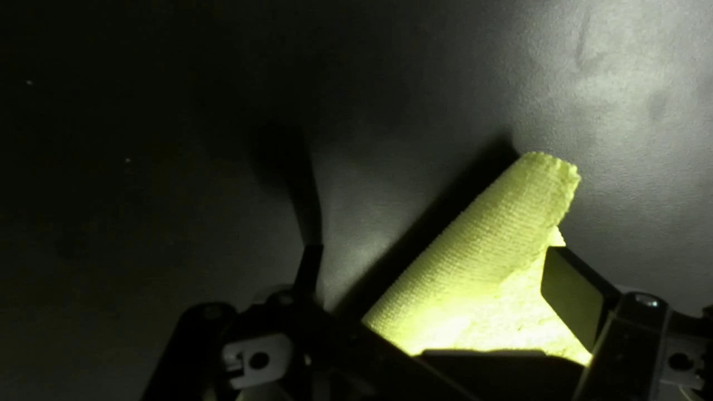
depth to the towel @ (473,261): 14.8 centimetres
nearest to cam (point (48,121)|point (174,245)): point (48,121)
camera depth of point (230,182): 15.7 centimetres
